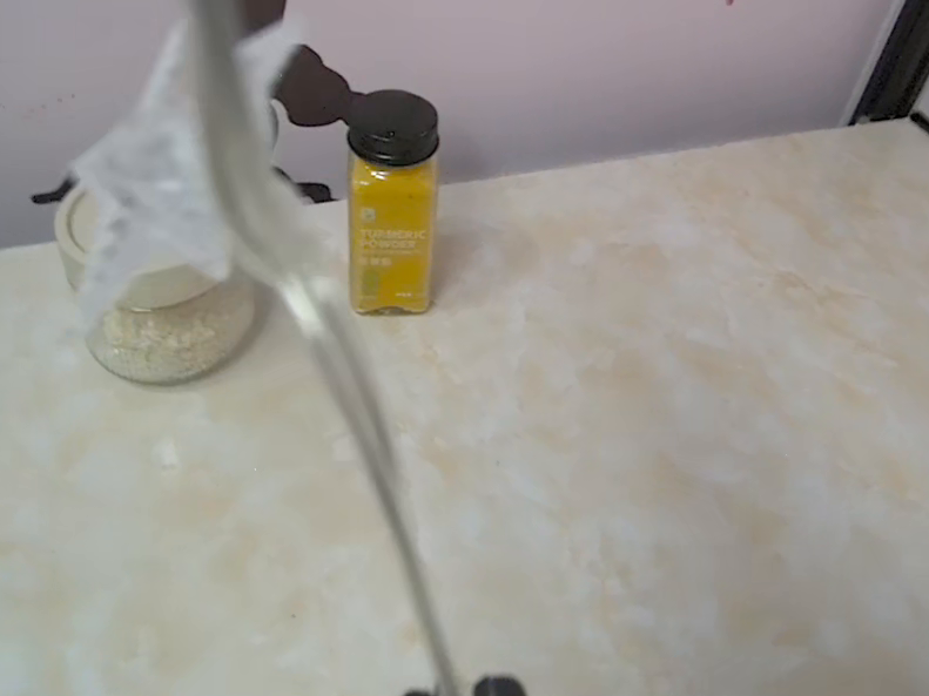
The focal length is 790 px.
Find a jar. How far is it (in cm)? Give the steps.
Location: (390, 121)
Endpoints: (349, 202), (436, 202)
Span in pixels = 436 - 349 = 87 px
True span ~ 4.3 cm
Depth = focal length * true span / span in pixels = 790 * 4.3 / 87 = 39.0 cm
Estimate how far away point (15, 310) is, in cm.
41.2
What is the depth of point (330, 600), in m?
0.320
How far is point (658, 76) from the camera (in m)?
0.601
